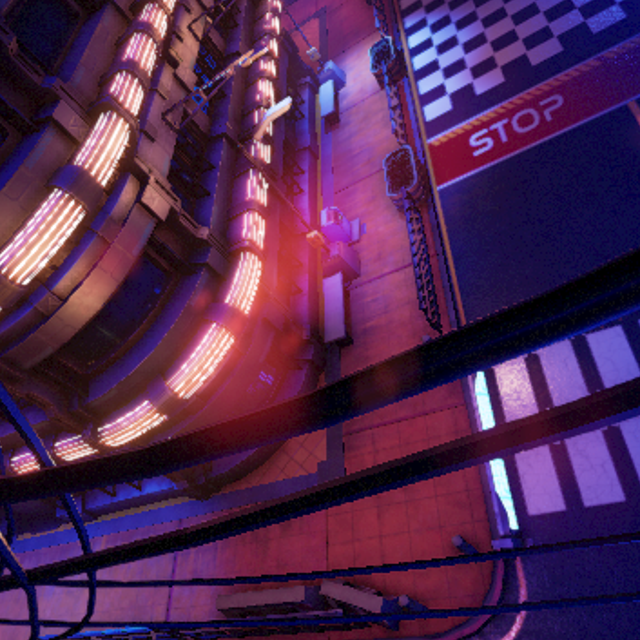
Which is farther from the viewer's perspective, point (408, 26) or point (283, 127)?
point (408, 26)

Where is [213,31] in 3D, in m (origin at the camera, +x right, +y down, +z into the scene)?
(-3.88, -10.21, 20.13)

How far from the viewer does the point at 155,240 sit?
13.1m

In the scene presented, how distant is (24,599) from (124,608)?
5118 millimetres

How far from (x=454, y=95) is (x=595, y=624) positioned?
56.4 feet

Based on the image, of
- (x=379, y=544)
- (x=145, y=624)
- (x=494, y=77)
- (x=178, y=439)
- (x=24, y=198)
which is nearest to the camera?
(x=178, y=439)

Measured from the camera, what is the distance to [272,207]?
18.5 m

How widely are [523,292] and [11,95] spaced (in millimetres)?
12626

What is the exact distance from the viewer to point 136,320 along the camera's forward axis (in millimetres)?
13210

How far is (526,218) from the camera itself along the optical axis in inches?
663

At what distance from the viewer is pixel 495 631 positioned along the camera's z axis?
11.6 m

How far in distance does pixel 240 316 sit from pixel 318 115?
1540cm

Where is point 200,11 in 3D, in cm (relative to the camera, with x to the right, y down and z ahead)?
(-403, -1018, 1871)

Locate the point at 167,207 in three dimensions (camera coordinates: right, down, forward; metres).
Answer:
(-3.50, -2.55, 12.76)

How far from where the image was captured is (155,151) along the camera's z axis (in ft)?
44.4

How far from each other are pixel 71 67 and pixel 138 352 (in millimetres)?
6464

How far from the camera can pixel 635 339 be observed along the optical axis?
44.2 ft

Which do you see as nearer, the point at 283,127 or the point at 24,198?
the point at 24,198

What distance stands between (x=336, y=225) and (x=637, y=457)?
1066cm

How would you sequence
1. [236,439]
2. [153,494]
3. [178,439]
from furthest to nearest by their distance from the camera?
1. [153,494]
2. [178,439]
3. [236,439]

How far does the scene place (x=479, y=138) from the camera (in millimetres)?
19686

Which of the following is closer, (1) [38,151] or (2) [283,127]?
(1) [38,151]

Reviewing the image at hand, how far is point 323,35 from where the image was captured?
30116 millimetres
